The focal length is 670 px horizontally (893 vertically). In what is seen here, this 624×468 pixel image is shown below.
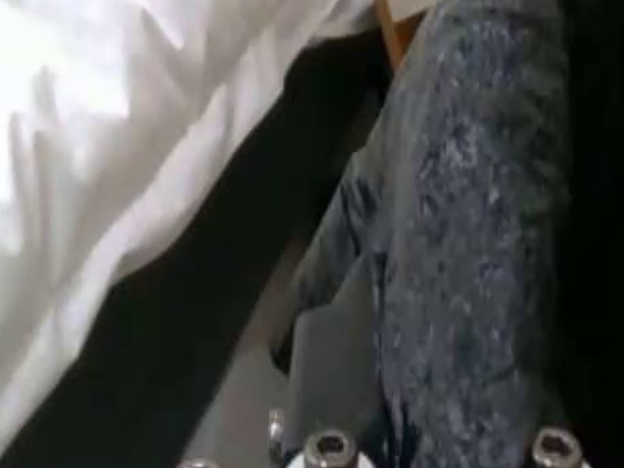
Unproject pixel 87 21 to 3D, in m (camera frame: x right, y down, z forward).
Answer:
(-0.123, -0.087, 0.379)

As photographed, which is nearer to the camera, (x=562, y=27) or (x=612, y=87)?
(x=562, y=27)

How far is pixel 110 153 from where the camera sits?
372mm

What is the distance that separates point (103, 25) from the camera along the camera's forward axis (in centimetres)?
38.7

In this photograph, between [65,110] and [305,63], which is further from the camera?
[305,63]

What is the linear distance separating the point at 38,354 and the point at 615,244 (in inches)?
10.04

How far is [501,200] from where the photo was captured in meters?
0.106

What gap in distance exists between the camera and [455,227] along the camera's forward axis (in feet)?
0.353

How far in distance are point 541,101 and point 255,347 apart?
49.3cm

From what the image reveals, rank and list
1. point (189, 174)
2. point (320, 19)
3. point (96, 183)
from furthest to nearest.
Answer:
point (320, 19) > point (189, 174) > point (96, 183)

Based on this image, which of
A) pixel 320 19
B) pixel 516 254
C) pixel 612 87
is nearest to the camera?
pixel 516 254

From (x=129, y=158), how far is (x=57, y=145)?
0.050 m

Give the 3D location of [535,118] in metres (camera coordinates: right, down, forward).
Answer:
(0.038, -0.015, 0.111)

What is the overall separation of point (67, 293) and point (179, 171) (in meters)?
0.113

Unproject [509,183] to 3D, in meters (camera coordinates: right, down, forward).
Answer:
(0.032, -0.006, 0.107)

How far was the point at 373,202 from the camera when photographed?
5.84 inches

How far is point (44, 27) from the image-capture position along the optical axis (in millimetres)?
355

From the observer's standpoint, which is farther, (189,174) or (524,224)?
(189,174)

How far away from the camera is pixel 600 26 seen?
0.137 metres

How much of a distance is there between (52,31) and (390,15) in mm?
447

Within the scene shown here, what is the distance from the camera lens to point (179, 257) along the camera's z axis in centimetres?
47.7

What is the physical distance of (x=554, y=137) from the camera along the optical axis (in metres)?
0.114
